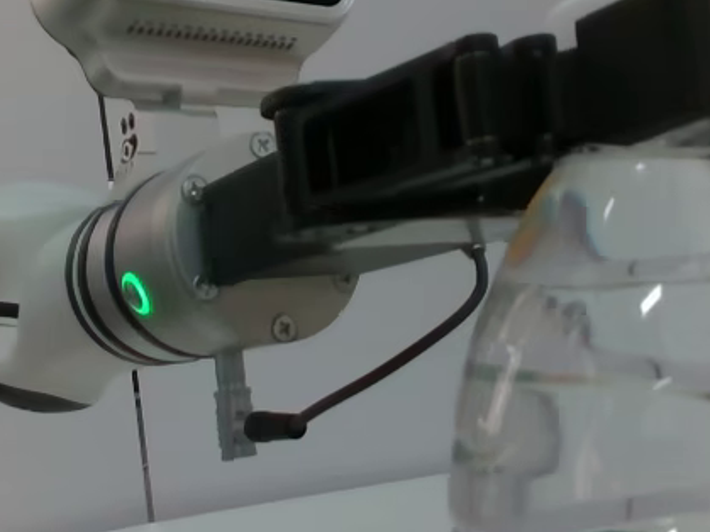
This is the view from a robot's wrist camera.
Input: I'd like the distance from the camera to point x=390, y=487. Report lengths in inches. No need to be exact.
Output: 31 in
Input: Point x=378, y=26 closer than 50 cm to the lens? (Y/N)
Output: N
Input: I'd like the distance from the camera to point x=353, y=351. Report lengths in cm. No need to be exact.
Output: 79 cm
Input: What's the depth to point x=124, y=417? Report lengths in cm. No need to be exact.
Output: 76 cm
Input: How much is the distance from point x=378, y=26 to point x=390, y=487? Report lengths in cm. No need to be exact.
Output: 34 cm
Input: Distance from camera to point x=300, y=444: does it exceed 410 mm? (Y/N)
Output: Y
